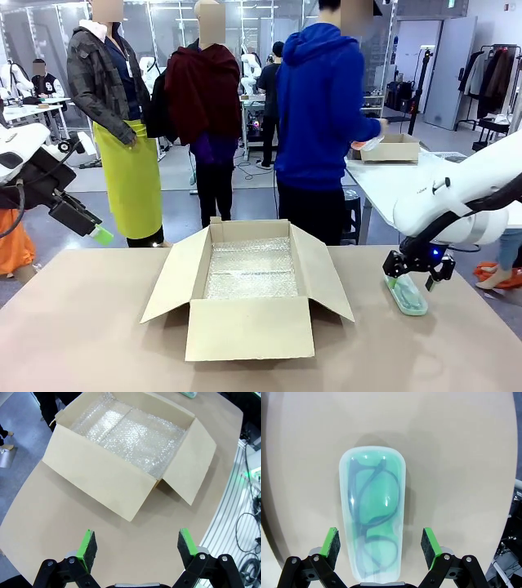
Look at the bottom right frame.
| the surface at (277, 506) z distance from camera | 17 cm. |
